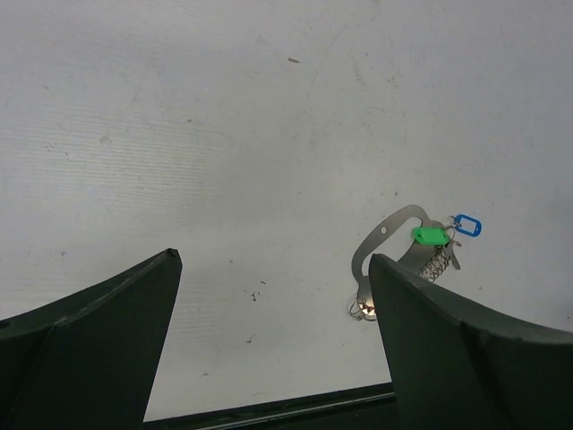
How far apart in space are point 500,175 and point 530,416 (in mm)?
495

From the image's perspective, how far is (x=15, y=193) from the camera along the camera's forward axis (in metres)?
0.263

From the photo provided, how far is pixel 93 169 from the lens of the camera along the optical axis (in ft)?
0.930

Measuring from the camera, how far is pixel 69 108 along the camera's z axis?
0.903 feet

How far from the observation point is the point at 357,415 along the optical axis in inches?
15.46

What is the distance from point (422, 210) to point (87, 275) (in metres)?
0.357

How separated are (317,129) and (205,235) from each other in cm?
15.6

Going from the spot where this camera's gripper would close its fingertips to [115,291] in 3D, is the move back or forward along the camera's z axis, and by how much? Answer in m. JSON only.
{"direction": "back", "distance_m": 0.051}

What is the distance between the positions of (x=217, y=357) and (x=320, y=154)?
0.732ft

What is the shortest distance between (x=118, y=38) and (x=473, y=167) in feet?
1.389

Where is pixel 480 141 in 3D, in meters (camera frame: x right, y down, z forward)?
(0.256, -0.101, 0.456)

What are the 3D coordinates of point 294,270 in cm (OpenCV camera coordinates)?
(1.0, 5.1, 35.6)

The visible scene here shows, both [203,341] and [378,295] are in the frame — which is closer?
[378,295]

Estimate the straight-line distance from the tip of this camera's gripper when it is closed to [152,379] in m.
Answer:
0.063

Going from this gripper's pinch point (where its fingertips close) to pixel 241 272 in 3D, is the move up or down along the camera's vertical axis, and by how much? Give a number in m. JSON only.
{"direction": "down", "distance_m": 0.034}

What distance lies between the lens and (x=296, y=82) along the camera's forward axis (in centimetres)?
35.1

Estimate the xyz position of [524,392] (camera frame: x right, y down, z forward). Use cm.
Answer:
(3.9, 2.8, 5.6)

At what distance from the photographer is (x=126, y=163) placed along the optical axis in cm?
29.3

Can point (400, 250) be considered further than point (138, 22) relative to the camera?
Yes

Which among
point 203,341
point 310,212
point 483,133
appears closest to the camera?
point 203,341

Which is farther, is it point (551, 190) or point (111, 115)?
point (551, 190)

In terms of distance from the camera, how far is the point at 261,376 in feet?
1.136

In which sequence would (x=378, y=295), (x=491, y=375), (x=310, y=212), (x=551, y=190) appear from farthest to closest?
(x=551, y=190) → (x=310, y=212) → (x=378, y=295) → (x=491, y=375)

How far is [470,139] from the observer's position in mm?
449

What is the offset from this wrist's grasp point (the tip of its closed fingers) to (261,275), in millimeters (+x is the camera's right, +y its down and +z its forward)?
(-17, 38, 194)

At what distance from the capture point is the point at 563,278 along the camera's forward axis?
1.761 feet

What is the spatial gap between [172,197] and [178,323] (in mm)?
112
